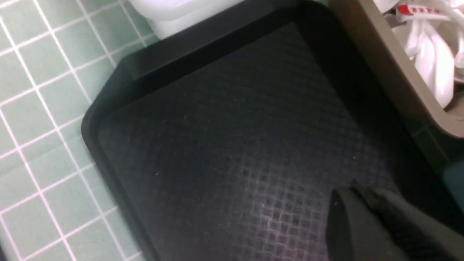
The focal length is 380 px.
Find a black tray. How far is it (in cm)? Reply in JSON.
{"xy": [236, 126], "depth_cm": 40.7}
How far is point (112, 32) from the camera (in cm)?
41.4
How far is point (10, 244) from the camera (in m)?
0.350
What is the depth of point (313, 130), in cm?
41.9
